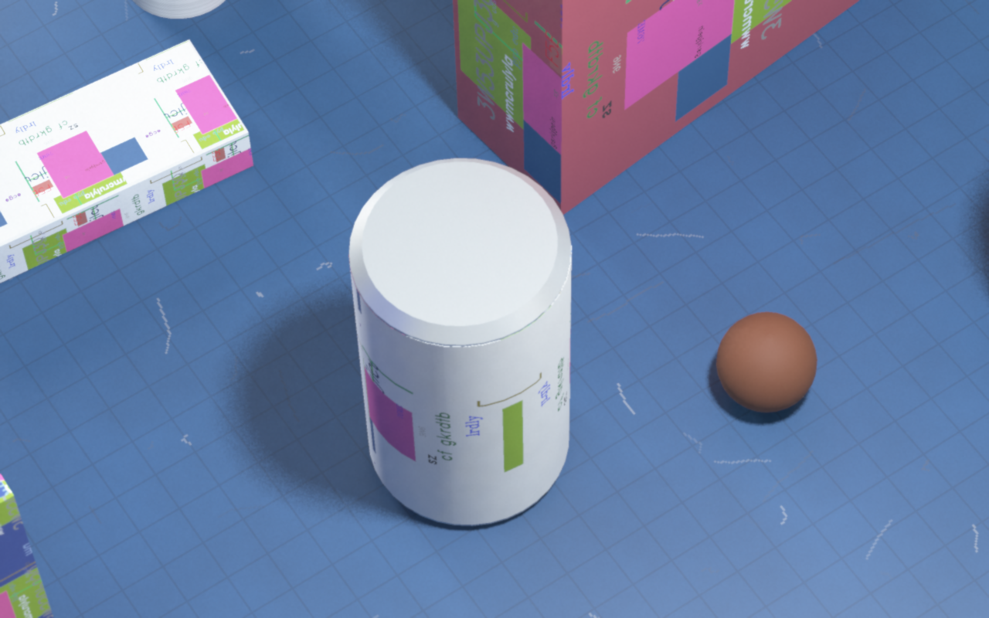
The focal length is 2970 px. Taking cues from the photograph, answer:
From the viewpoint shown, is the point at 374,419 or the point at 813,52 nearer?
the point at 374,419

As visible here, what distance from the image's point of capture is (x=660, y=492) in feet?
3.186

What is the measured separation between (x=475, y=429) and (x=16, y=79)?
0.840 ft

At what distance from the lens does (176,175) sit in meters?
1.021

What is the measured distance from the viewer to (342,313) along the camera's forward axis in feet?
3.310

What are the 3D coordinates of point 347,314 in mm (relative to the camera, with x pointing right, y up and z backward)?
(-50, -2, -1009)

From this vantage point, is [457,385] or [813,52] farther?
[813,52]

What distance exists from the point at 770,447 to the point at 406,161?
0.168 metres

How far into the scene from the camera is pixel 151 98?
103.0 cm

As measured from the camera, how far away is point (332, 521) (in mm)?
967

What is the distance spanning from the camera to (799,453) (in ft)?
3.208

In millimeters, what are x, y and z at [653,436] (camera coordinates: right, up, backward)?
(53, -42, -982)

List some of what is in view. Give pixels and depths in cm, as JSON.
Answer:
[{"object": "ball", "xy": [766, 361], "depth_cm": 96.1}]

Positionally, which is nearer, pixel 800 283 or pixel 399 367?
pixel 399 367

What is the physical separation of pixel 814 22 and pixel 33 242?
28.7 centimetres

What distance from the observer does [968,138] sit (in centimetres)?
104.3

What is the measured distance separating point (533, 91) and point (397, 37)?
0.103 m

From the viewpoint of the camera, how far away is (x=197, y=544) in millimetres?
964
